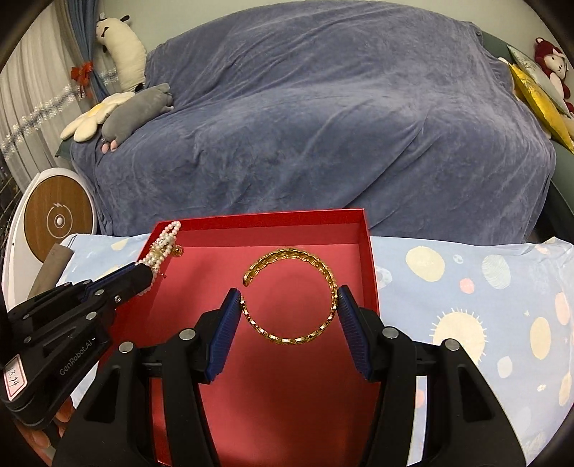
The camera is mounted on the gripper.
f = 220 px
**Question:** What's the depth to point <227, 258>? I need it in cm.
**Answer:** about 24.7 centimetres

**Question:** What's the depth to point <315, 195>? I need it in cm.
**Answer:** about 64.0 centimetres

**Question:** What's the depth to point <411, 295>? I need it in cm.
**Answer:** about 18.4 centimetres

